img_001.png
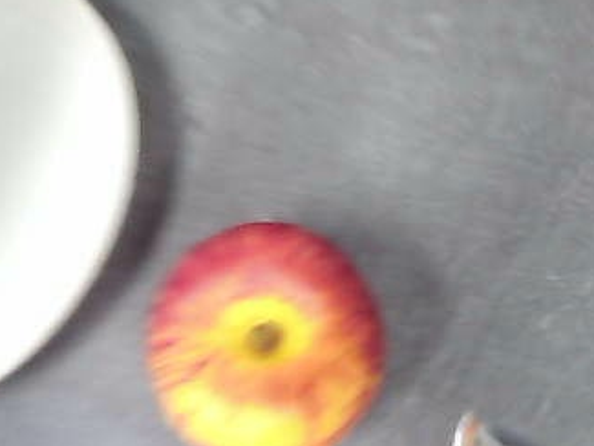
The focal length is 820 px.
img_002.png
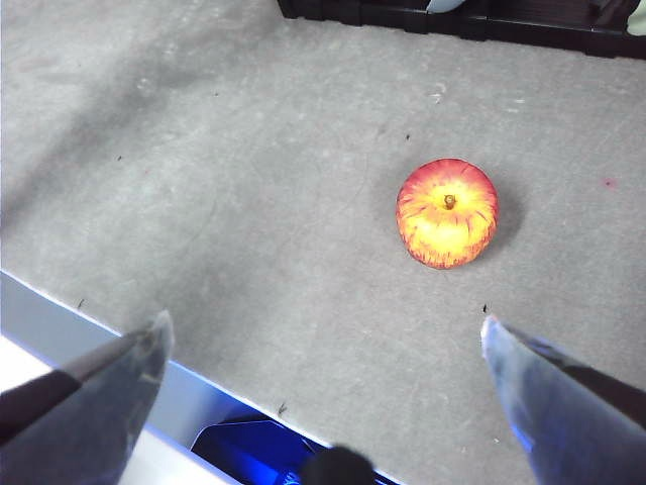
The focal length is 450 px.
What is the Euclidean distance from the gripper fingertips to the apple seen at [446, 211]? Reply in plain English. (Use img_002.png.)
Straight-line range from the fingertips to the apple seen at [446, 211]: 0.186 metres.

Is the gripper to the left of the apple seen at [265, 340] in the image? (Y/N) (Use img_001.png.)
Y.

